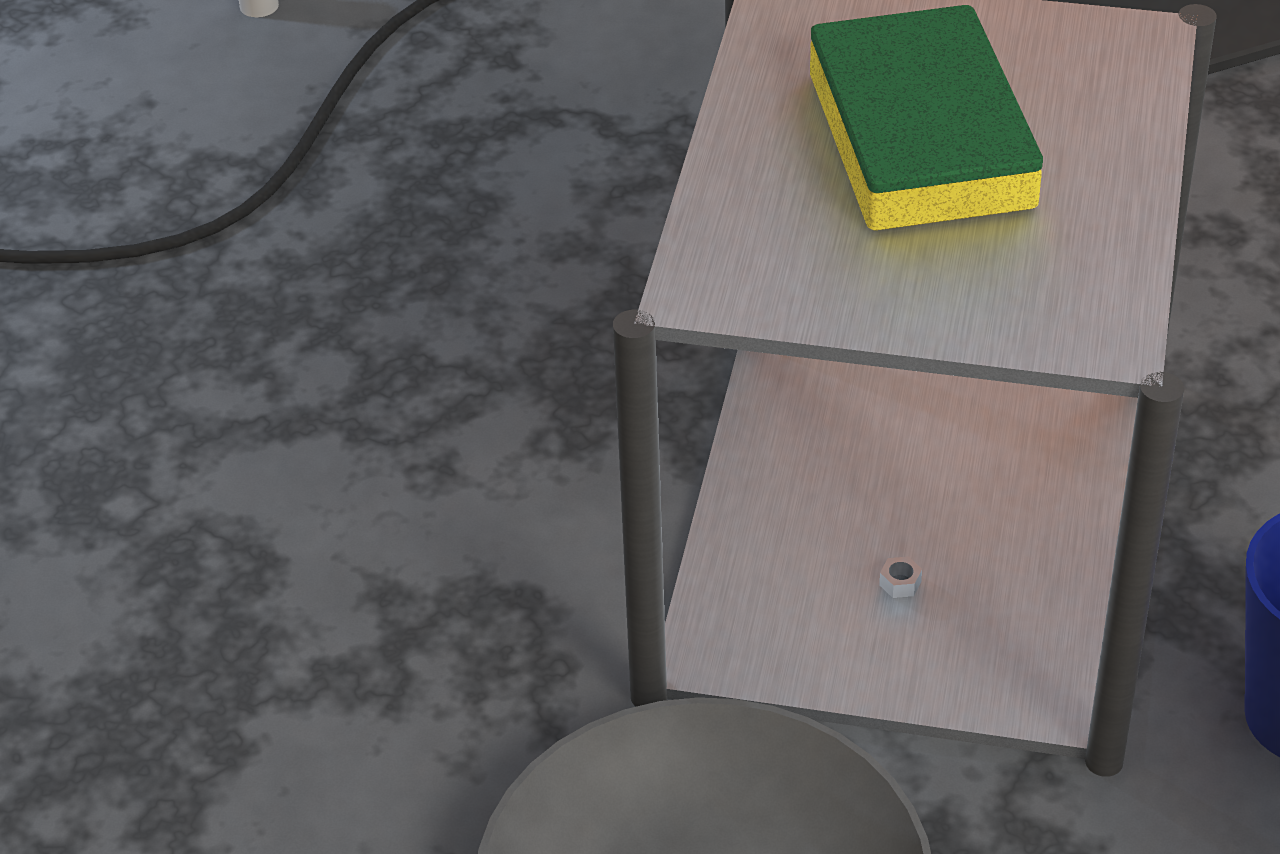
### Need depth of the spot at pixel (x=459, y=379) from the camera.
1250 mm, roughly.

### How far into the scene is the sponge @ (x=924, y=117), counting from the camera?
Roughly 999 mm from the viewpoint.

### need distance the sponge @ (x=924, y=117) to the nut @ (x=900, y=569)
Just about 229 mm.

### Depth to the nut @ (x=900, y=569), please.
That's 1140 mm.

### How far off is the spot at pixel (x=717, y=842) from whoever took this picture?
The depth is 1046 mm.

